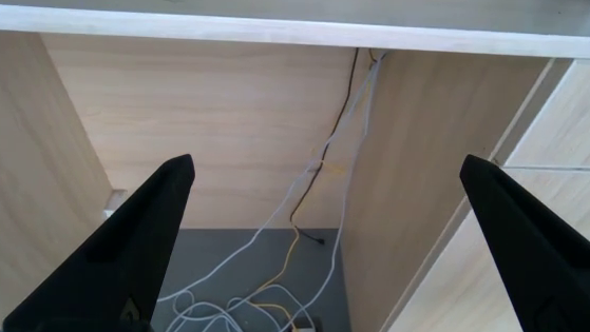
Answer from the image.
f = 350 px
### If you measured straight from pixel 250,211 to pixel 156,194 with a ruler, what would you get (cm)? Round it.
About 113 cm, straight-line.

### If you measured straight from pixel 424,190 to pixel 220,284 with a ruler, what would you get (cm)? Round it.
roughly 81 cm

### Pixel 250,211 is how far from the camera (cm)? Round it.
It's about 122 cm away.

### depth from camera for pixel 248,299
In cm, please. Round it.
Roughly 111 cm.

